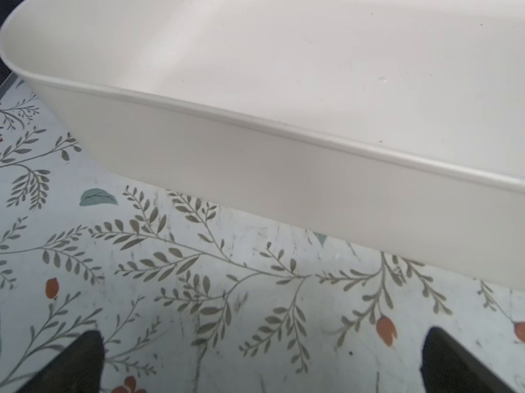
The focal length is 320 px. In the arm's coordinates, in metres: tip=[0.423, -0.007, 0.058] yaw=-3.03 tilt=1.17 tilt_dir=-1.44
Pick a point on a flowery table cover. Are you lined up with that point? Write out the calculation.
Flowery table cover: pixel (262, 324)
Where the gripper would land, going straight down: (267, 373)
Error right in the image ≈ -0.002 m
Error up in the image ≈ 0.017 m
Image right, in the arm's axes = (cos(yaw), sin(yaw)) = (cos(-3.03), sin(-3.03)) = (-0.994, -0.111)
Image up, in the arm's axes = (-sin(yaw), cos(yaw)) = (0.111, -0.994)
Move = error right × image right + error up × image up = -0.002 × (-0.994, -0.111) + 0.017 × (0.111, -0.994) = (0.004, -0.017) m
New position = tip + move = (0.423, -0.007) + (0.004, -0.017) = (0.427, -0.024) m
Length of the move = √(0.004² + (-0.017)²) = 0.017 m
Lined up (within 0.02 m)? 0.017 < 0.02, so yes
